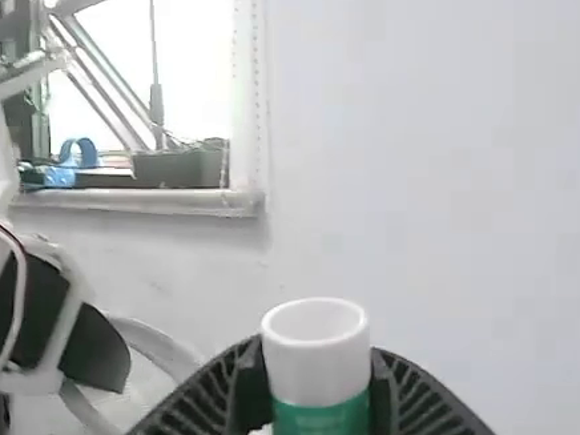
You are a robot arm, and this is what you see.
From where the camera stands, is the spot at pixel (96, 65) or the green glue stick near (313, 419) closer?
The green glue stick near (313, 419)

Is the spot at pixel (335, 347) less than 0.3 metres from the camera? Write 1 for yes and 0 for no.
1

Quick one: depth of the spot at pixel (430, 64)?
0.606 metres

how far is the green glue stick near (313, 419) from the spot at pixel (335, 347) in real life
0.016 metres

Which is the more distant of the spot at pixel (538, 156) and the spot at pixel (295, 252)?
The spot at pixel (295, 252)

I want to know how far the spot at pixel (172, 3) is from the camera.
1.075 metres

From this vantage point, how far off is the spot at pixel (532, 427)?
0.552 metres

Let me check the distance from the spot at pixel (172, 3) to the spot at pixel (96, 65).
0.262 metres

